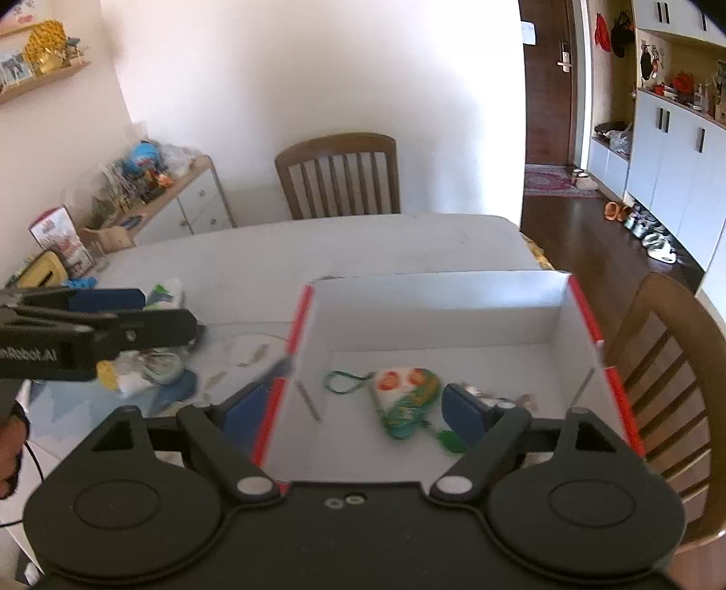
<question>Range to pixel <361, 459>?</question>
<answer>30.7 cm</answer>
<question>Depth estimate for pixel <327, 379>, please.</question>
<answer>38.3 cm</answer>
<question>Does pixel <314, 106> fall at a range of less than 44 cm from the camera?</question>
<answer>No</answer>
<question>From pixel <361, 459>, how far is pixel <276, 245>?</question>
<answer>45.5 cm</answer>
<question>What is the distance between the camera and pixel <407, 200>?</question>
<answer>132.8 cm</answer>
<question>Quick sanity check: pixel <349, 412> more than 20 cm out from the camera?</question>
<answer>Yes</answer>
